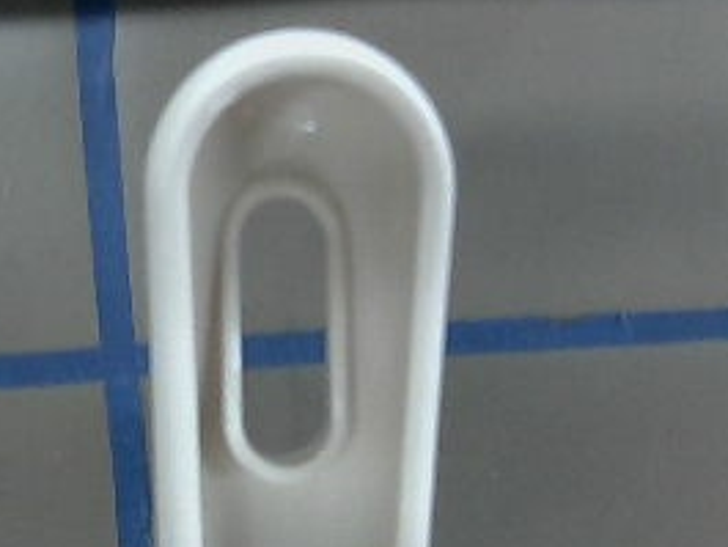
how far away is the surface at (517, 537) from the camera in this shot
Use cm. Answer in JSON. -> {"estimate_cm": 39.0}
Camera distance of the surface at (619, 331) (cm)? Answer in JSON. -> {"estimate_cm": 38.2}
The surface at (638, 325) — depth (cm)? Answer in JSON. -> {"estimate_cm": 38.3}
